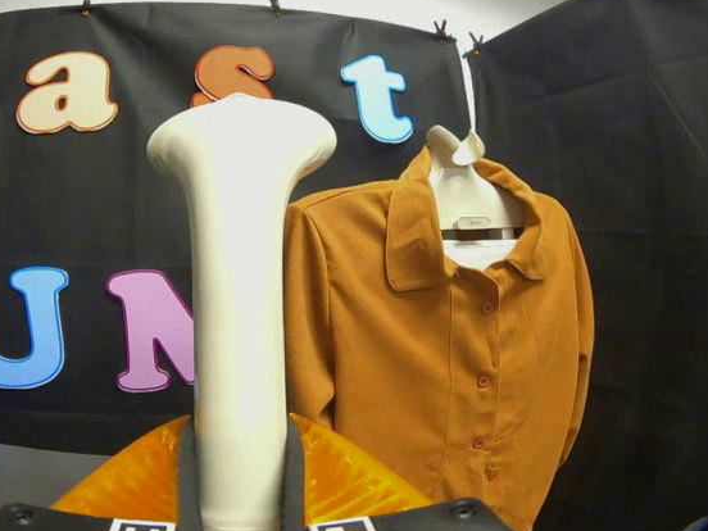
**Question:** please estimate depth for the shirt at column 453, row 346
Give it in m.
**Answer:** 0.444m

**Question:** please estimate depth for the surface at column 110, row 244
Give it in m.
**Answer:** 0.755m

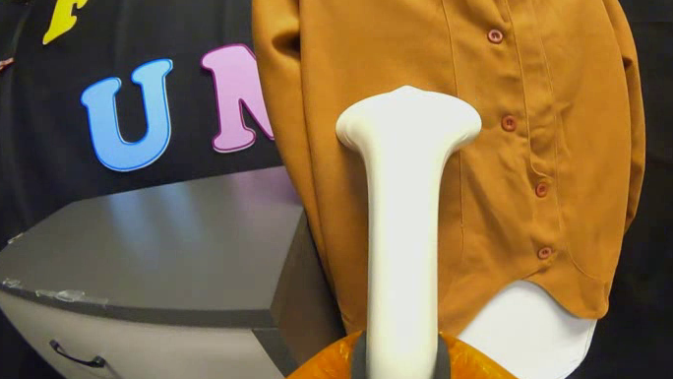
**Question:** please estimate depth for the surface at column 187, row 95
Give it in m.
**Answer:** 0.743m

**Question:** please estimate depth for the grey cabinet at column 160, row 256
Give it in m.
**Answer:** 0.210m

